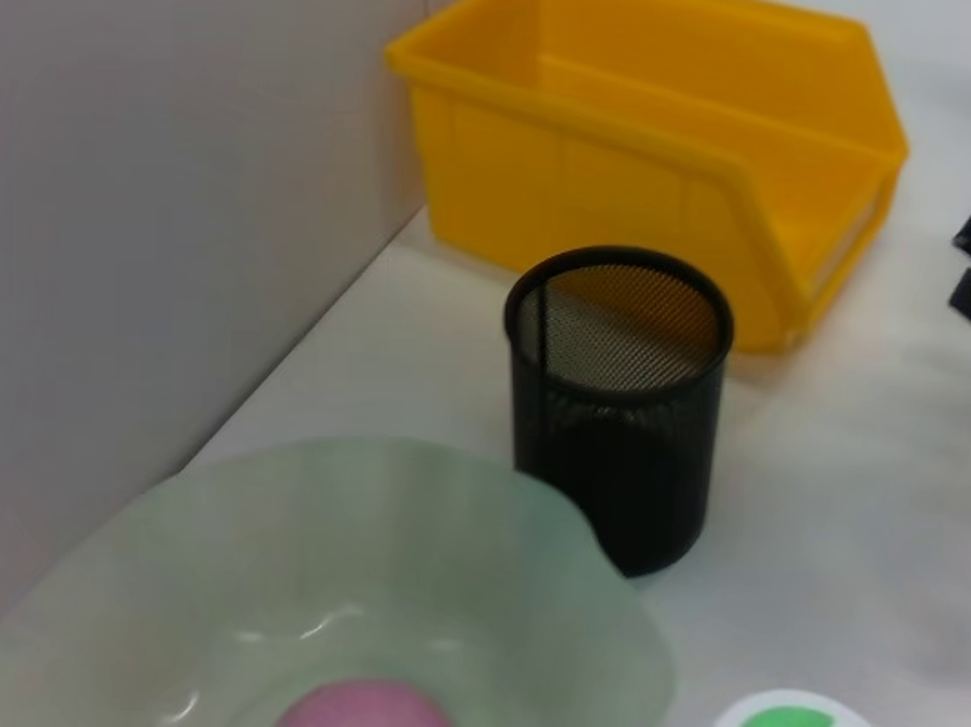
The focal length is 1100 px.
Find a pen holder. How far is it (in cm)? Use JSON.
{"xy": [619, 400], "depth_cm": 37.0}
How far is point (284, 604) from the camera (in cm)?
41.6
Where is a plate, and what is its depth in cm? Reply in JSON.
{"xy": [395, 546], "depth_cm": 41.5}
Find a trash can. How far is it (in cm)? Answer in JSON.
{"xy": [631, 146], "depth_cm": 47.3}
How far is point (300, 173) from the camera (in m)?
0.509
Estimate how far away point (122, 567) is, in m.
0.382
